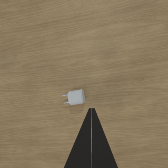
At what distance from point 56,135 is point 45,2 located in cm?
35.8

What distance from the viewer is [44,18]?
23.0 centimetres

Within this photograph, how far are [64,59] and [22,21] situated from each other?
0.158 metres

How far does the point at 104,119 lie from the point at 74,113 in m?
0.081

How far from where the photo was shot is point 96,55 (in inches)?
8.18

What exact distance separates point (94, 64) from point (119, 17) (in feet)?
0.418

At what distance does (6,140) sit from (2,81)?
6.91 inches

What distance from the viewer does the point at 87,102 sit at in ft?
0.711

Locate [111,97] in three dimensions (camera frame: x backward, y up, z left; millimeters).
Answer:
(-204, -33, -71)

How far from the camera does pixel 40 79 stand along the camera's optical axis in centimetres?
24.0

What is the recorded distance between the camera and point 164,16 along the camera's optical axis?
17.4cm

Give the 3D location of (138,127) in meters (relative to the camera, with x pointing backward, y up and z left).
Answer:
(-0.194, -0.108, -0.135)

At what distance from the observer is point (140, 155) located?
0.195 m

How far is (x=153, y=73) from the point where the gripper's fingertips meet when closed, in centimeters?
17.0

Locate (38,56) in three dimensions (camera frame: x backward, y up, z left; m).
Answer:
(-0.238, 0.076, 0.120)

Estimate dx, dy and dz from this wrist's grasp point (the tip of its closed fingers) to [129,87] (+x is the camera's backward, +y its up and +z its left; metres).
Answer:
(-0.039, 0.040, -0.097)

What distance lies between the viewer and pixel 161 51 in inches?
6.99

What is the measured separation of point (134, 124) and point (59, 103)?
19.7 centimetres

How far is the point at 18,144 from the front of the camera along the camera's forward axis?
0.856ft

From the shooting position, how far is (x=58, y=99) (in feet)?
0.760
